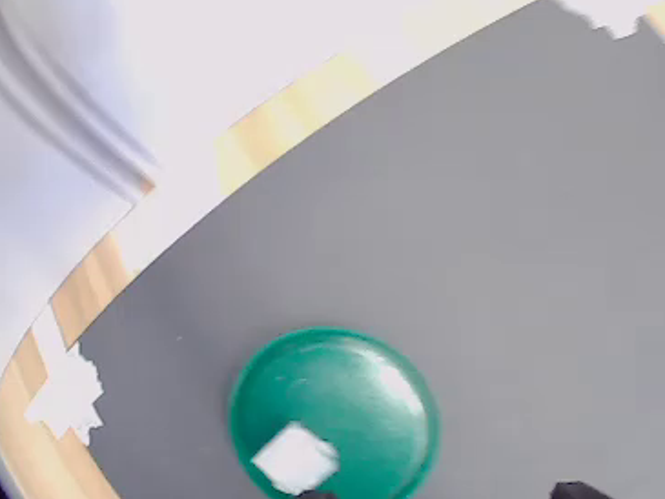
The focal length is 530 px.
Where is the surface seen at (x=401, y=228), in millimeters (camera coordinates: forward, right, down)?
(207, 28, -8)

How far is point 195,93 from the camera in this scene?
183mm

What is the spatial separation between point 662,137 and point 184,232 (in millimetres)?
226

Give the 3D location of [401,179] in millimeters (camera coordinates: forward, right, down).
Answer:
(210, 28, -29)

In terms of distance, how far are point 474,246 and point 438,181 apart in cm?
3.1

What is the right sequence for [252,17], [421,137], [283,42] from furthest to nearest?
1. [421,137]
2. [283,42]
3. [252,17]

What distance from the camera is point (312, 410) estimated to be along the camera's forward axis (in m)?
0.20

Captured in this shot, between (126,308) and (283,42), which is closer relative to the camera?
(283,42)

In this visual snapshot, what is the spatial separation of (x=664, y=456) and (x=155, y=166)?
26.8cm

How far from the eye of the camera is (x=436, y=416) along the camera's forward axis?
0.19 metres

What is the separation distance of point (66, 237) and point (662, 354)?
27.7 cm

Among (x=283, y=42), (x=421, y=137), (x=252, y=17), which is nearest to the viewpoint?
(x=252, y=17)

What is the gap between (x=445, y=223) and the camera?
205 mm

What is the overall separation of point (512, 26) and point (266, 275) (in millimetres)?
161

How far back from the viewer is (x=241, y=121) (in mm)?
222

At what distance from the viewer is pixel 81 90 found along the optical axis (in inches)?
5.09

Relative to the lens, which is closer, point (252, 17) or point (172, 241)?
point (252, 17)

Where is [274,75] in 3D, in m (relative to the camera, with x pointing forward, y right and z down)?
(0.208, -0.028, -0.073)

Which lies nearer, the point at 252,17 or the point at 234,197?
the point at 252,17

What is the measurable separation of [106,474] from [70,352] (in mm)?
69

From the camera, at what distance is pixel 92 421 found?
0.21 meters

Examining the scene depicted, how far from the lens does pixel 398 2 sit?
20.9cm

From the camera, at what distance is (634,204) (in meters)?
0.20
